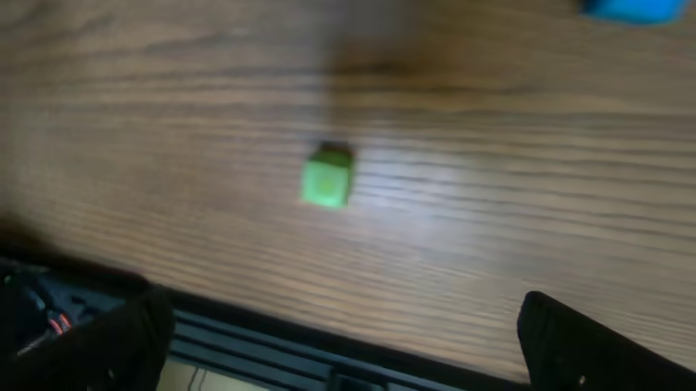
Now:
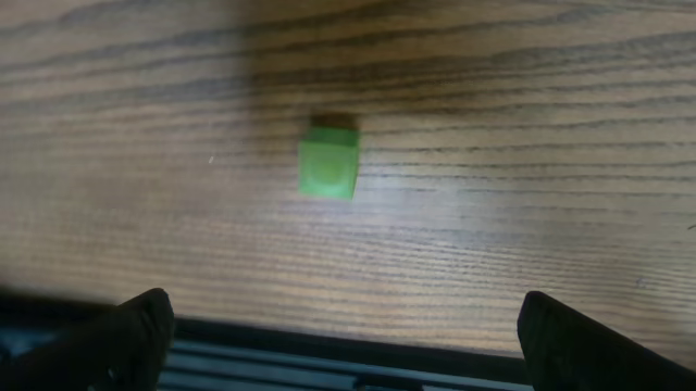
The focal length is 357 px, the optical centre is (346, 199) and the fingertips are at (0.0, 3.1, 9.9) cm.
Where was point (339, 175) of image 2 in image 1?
[334, 190]
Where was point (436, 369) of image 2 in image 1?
[401, 369]
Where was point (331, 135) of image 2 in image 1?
[330, 157]
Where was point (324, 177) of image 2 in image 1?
[323, 190]
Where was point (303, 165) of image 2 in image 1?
[308, 179]
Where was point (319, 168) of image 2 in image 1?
[319, 183]
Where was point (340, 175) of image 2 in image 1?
[335, 190]
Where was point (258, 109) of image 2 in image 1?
[279, 131]
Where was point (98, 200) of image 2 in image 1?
[144, 187]
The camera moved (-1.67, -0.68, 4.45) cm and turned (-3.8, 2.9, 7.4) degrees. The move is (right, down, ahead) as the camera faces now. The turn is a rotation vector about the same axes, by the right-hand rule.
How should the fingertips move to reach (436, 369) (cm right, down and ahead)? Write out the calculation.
In image 1: (401, 369)
Lens distortion: small
Without the rotation = (401, 369) rotated by (3.8, -2.9, -7.4) degrees = (401, 333)
Disparity in y = 333 - 369 = -36 px
Pixels from centre = 333 - 199 = 134 px
Depth = (focal length × move down - pixels from centre × move ahead) / disparity = (357 × (-0.68) - 134 × 4.45) / (-36) = (-242.76 - 596.3) / (-36) = -839.06 / (-36) = 23.3 cm
Right of the camera = (x - centre x) × depth / focal length = (436 - 346) × 23.3 / 357 = 5.9 cm
Down from the camera = (y - centre y) × depth / focal length = (369 - 199) × 23.3 / 357 = 11.1 cm
Offset = (right, down, depth) - fingertips = (5.9, 11.1, 23.3) - (0.0, 3.1, 9.9) = (5.9, 8.0, 13.4) cm
Between the fingers? no
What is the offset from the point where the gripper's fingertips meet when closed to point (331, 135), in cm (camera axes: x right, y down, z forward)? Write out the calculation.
In image 1: (330, 157)
Lens distortion: small
Without the rotation = (330, 157) rotated by (3.8, -2.9, -7.4) degrees = (305, 136)
Disparity in x = 305 - 331 = -26 px
Pixels from centre = 305 - 346 = -41 px
Depth = (focal length × move right - pixels from centre × move ahead) / disparity = (357 × (-1.67) - (-41) × 4.45) / (-26) = (-596.19 - (-182.45)) / (-26) = -413.74 / (-26) = 15.9 cm
Right of the camera = (x - centre x) × depth / focal length = (331 - 346) × 15.9 / 357 = -0.7 cm
Down from the camera = (y - centre y) × depth / focal length = (135 - 199) × 15.9 / 357 = -2.9 cm
Offset = (right, down, depth) - fingertips = (-0.7, -2.9, 15.9) - (0.0, 3.1, 9.9) = (-0.7, -6.0, 6.0) cm
Between the fingers? no
